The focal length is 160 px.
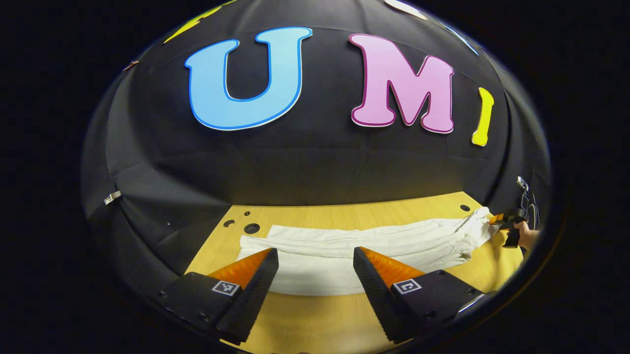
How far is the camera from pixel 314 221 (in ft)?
1.589

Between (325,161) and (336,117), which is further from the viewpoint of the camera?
(325,161)

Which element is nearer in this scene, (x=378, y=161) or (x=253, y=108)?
(x=253, y=108)

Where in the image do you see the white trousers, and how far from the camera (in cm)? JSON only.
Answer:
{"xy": [354, 240], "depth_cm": 39.5}

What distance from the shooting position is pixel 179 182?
1.388ft

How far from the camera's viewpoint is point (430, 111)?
30.7 cm

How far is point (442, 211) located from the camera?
45.2 centimetres

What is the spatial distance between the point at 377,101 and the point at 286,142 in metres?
0.251

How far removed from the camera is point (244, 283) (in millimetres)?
75

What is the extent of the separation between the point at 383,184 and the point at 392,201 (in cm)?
12.5

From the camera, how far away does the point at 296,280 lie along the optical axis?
282 mm

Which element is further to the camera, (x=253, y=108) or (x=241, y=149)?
(x=241, y=149)

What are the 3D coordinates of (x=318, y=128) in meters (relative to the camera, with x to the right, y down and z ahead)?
(0.006, -0.140, 0.354)

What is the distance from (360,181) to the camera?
0.471 metres

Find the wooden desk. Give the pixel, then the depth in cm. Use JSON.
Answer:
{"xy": [340, 216], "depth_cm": 50.4}

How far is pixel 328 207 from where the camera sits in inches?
21.80

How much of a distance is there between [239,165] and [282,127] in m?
0.185

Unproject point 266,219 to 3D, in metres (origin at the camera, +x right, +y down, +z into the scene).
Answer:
(-0.165, 0.151, 0.498)

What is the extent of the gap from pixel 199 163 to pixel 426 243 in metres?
0.731
